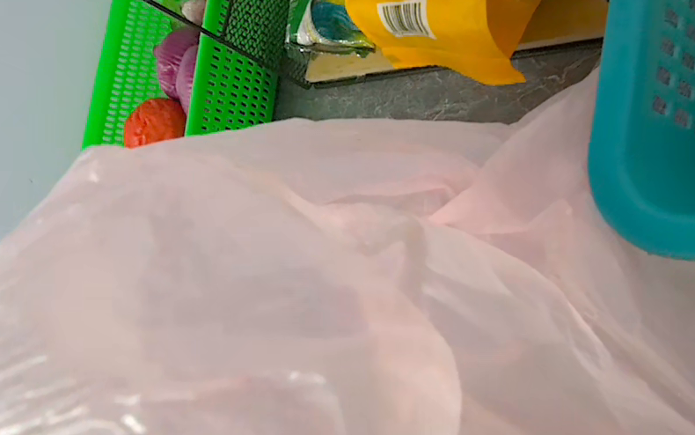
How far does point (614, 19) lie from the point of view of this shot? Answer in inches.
8.4 inches
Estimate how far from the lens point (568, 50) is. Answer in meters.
0.347 meters
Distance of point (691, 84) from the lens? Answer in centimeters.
22.2 centimeters
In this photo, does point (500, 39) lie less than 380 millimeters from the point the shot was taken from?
yes
